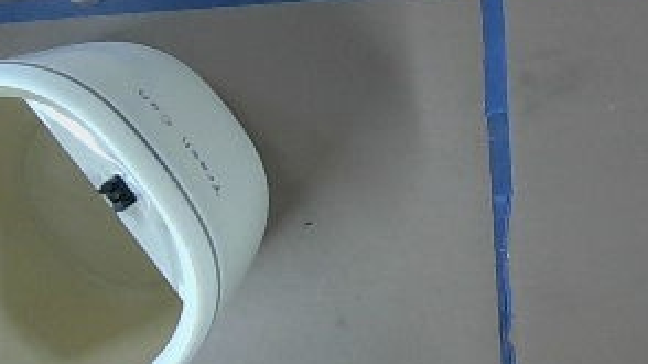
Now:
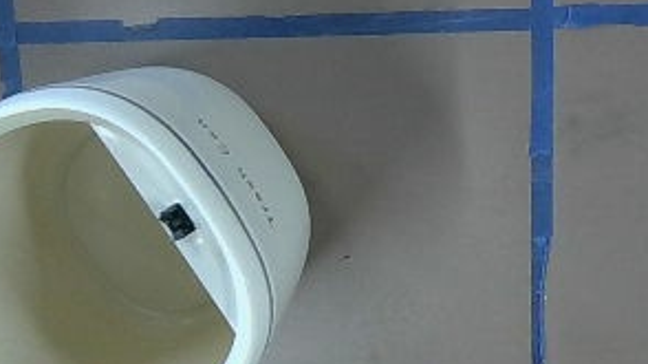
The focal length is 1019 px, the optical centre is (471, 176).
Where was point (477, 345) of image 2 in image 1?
[443, 306]
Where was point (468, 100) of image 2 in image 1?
[420, 61]
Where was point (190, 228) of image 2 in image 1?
[131, 199]
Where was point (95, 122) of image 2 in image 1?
[29, 97]
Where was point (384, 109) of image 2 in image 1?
[337, 74]
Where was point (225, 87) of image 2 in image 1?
[176, 59]
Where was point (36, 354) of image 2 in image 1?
out of view
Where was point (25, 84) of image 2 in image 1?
out of view
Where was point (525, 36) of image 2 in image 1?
out of view
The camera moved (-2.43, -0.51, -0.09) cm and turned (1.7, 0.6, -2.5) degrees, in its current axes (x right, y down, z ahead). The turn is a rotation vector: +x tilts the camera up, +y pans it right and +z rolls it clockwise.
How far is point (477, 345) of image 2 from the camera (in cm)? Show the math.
Same point in image 1: (443, 306)
Lens distortion: small
Corrected for the turn = (443, 306) rotated by (-1.7, -0.6, 2.5) degrees = (426, 335)
Shift in x = 426 - 477 = -51 px
Pixels from centre = 426 - 471 = -45 px
Depth = (focal length × move right - pixels from centre × move ahead) / shift = (1019 × (-2.43) - (-45) × (-0.09)) / (-51) = (-2476.17 - 4.05) / (-51) = -2480.22 / (-51) = 48.6 cm
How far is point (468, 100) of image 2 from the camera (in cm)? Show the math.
Same point in image 1: (420, 61)
Lens distortion: small
Corrected for the turn = (420, 61) rotated by (-1.7, -0.6, 2.5) degrees = (414, 89)
Shift in x = 414 - 468 = -54 px
Pixels from centre = 414 - 471 = -57 px
Depth = (focal length × move right - pixels from centre × move ahead) / shift = (1019 × (-2.43) - (-57) × (-0.09)) / (-54) = (-2476.17 - 5.13) / (-54) = -2481.3 / (-54) = 46.0 cm
